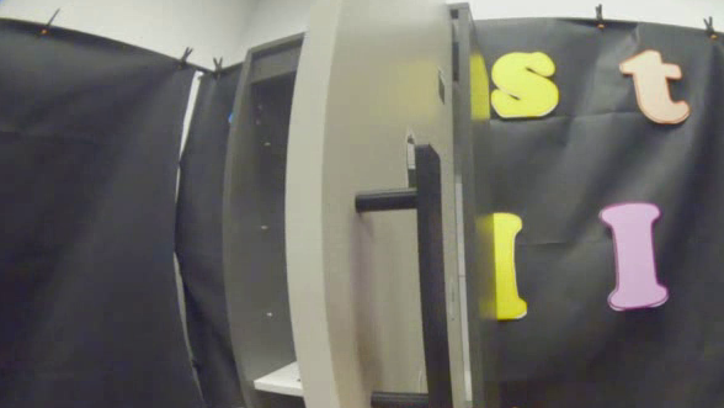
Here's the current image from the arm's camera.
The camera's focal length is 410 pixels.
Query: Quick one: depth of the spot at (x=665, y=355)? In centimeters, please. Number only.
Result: 53.4
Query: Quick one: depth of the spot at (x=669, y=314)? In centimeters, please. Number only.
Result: 54.8
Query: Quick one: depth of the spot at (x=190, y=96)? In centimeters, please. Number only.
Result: 130.7
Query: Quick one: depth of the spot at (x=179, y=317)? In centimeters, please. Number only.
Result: 114.5
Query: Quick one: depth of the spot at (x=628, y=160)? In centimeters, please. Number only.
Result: 63.1
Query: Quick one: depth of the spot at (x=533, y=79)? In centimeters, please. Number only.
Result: 74.6
